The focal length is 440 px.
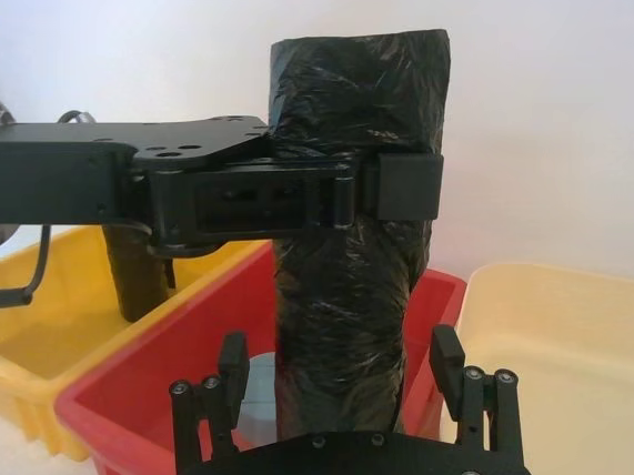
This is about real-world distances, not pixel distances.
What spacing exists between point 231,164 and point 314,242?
0.031 m

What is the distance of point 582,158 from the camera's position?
1.160 ft

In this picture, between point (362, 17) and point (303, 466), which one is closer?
point (303, 466)

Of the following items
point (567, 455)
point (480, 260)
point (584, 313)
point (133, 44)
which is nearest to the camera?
point (567, 455)

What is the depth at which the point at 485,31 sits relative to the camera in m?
0.352

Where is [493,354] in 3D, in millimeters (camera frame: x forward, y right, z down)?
(374, 154, 102)

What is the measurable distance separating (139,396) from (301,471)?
213 millimetres

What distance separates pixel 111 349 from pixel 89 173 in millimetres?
179

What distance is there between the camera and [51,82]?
66.6cm

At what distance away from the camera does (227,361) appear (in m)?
0.153

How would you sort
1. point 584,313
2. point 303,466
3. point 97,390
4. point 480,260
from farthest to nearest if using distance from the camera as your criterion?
1. point 480,260
2. point 584,313
3. point 97,390
4. point 303,466

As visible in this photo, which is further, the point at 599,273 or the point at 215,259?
the point at 215,259

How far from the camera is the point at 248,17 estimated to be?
0.459 metres

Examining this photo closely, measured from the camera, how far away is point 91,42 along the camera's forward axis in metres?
0.585

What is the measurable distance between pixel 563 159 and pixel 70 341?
44.8 cm

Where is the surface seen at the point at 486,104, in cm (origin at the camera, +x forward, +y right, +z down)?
(37.3, 14.6, -11.4)

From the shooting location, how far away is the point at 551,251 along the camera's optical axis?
39.4 centimetres

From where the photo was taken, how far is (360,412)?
144 millimetres

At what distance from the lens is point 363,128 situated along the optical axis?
114mm

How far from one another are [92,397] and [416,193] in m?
0.223

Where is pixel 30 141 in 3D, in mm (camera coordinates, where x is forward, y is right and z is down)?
(121, -80, -27)

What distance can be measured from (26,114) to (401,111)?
2.698ft

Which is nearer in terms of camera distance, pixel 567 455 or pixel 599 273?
pixel 567 455
